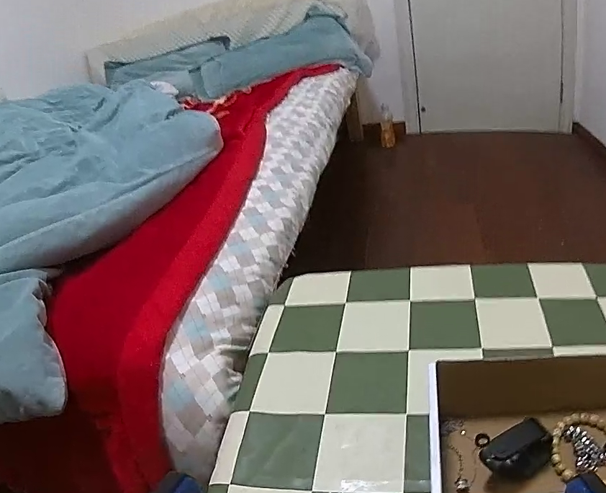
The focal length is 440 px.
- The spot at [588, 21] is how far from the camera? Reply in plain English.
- I'd say 159.7cm.
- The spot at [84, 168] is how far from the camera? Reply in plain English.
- I'd say 73.3cm.
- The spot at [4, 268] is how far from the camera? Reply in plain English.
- I'd say 48.9cm.
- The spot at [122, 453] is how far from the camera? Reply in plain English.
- I'd say 43.6cm.
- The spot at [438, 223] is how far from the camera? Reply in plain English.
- I'd say 143.1cm.
